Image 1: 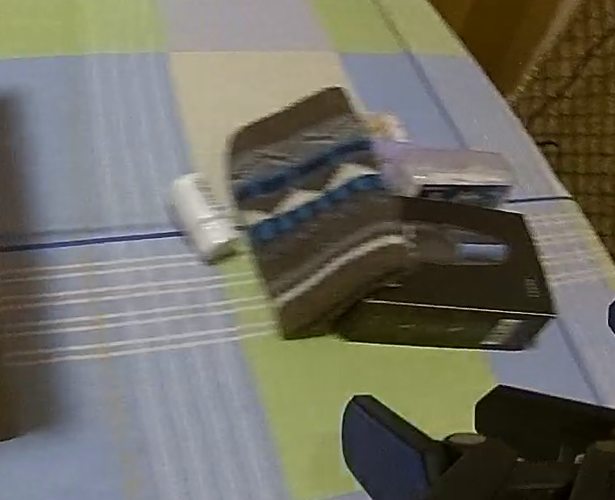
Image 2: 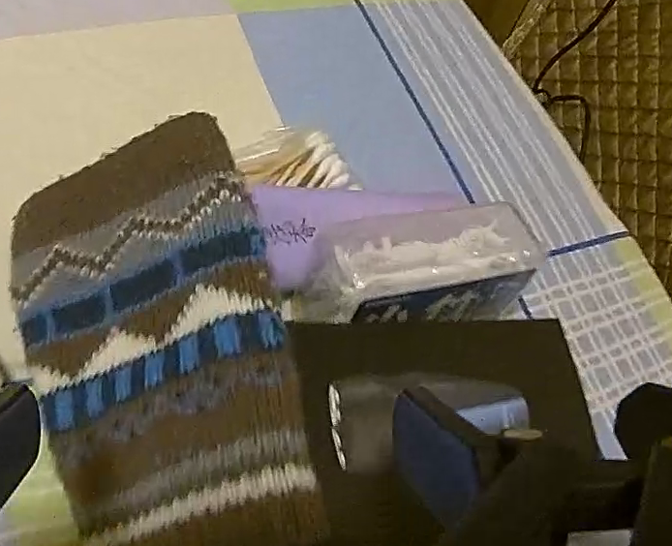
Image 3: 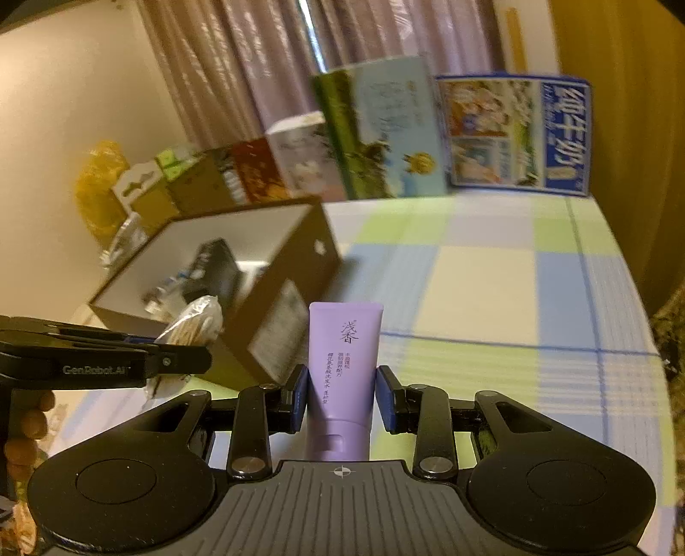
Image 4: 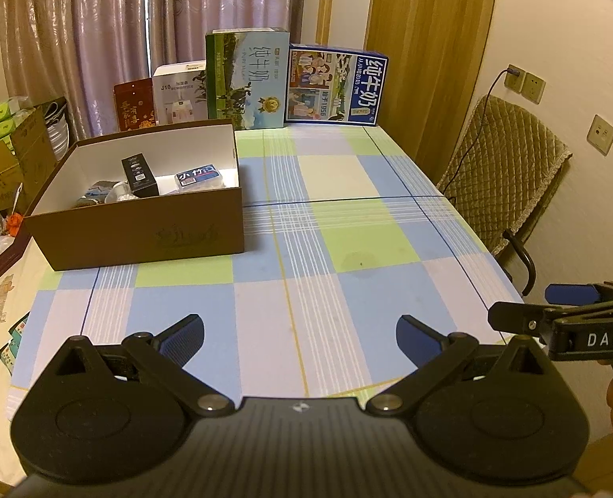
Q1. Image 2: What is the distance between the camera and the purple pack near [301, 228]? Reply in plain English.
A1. Depth: 10.2 inches.

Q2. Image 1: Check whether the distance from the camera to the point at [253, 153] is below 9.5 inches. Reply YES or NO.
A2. NO.

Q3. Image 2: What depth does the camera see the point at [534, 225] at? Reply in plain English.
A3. About 13.4 inches from the camera.

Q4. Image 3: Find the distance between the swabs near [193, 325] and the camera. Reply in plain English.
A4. Looks like 7.8 inches.

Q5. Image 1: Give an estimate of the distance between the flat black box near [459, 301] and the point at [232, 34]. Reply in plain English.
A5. Close to 11.9 inches.

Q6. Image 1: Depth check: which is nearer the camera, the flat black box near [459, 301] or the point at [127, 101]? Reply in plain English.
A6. That's the flat black box near [459, 301].

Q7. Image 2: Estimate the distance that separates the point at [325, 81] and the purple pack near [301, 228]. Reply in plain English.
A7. Around 4.7 inches, point to point.

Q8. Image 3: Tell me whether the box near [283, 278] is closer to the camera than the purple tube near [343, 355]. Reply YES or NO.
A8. NO.

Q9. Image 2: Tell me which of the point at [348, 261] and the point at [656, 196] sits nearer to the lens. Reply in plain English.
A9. The point at [348, 261], it seems.

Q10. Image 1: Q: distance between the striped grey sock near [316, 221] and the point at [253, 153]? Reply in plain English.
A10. Approximately 2.8 inches.

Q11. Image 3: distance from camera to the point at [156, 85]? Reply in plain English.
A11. Roughly 56.2 inches from the viewpoint.

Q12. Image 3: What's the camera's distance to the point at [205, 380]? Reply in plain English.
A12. The depth is 14.9 inches.

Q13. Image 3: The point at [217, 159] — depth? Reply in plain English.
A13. Looks like 56.4 inches.

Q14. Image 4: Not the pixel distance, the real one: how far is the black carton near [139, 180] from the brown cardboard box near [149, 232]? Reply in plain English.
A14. Just about 4.6 inches.

